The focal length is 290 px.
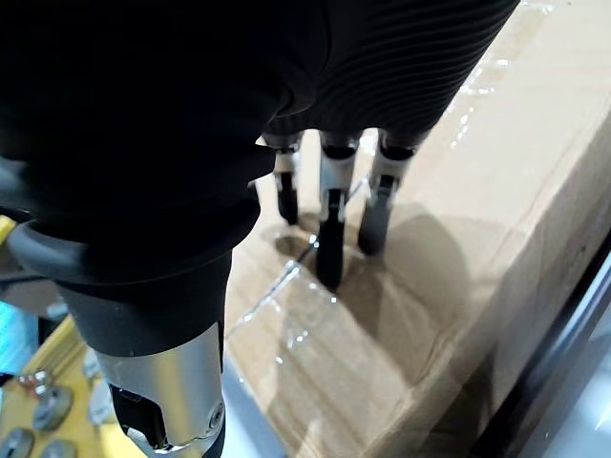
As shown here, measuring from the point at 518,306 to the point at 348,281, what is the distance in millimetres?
76

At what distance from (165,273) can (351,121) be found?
66 mm

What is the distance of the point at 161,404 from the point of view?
83 millimetres

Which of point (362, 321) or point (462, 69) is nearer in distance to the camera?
point (462, 69)

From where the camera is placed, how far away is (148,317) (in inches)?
2.58

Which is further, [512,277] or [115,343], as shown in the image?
[512,277]

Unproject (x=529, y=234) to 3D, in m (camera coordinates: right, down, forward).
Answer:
(0.095, -0.003, 0.120)

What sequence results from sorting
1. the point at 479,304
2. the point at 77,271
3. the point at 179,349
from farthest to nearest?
1. the point at 479,304
2. the point at 179,349
3. the point at 77,271

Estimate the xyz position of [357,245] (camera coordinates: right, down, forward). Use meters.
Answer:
(0.030, 0.002, 0.149)

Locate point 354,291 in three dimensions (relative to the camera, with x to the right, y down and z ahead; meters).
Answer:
(0.027, 0.025, 0.143)

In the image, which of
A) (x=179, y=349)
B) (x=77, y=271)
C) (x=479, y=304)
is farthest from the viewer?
(x=479, y=304)

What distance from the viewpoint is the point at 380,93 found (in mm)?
73

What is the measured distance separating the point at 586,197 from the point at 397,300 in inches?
4.17

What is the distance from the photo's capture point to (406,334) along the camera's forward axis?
0.12 metres

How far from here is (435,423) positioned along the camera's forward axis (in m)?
0.13

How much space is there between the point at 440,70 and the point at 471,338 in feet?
0.34

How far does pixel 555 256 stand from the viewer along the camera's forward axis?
0.14 m

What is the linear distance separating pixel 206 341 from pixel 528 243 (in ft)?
0.42

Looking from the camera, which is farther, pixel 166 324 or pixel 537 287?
pixel 537 287

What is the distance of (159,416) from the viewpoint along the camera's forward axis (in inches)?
3.34

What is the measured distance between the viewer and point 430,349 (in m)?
0.12

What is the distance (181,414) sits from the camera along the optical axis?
8.7 centimetres

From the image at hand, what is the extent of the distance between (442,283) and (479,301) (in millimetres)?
15
